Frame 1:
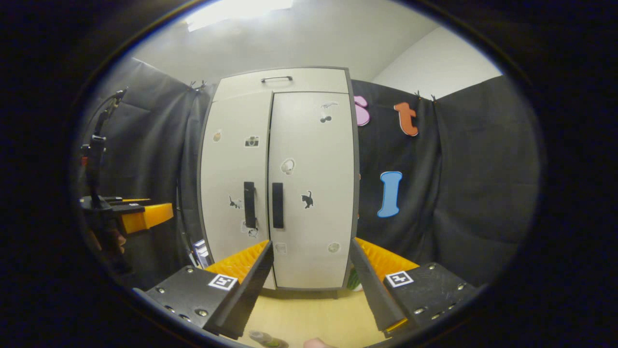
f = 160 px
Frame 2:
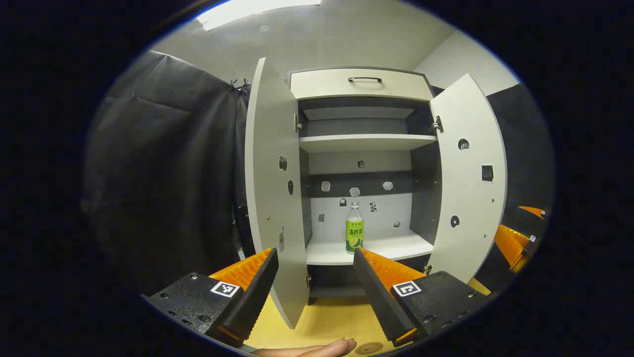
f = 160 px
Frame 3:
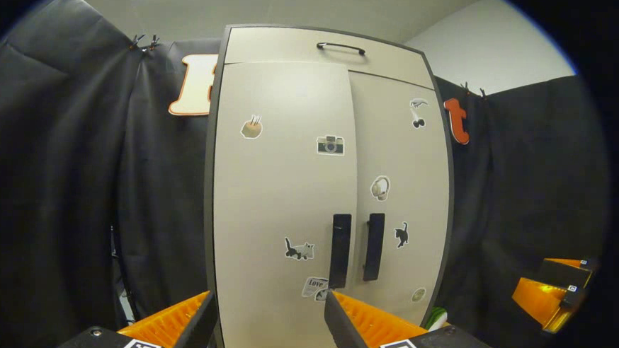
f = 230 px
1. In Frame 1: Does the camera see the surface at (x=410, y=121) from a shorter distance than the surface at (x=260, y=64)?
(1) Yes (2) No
1
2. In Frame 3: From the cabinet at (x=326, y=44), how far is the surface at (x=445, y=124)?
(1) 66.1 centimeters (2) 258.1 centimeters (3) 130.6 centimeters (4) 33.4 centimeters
4
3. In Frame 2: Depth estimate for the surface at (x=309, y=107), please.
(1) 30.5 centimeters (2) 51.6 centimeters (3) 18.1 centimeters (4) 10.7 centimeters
2
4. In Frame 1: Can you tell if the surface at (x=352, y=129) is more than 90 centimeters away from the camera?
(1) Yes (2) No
2
